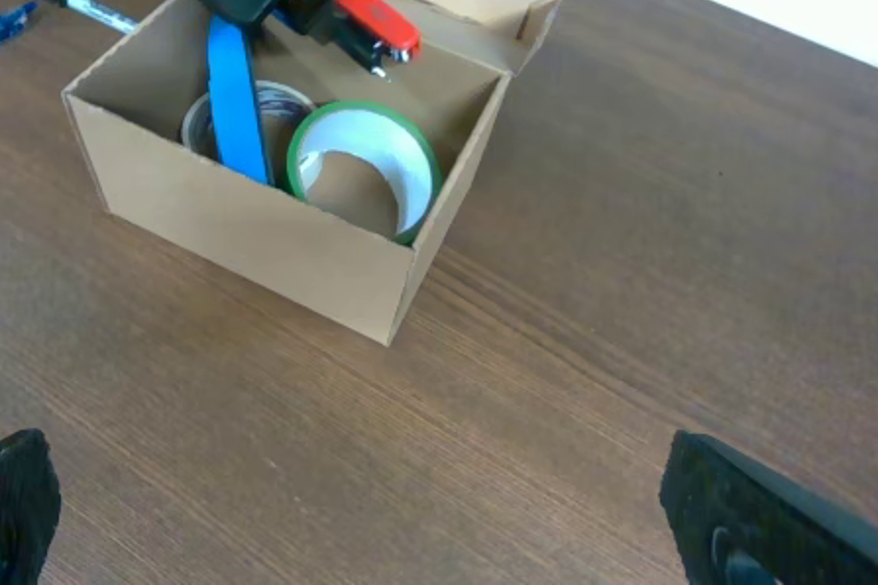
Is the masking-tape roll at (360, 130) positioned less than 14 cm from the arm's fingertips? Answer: No
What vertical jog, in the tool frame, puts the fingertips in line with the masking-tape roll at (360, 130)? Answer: 3.2 cm down
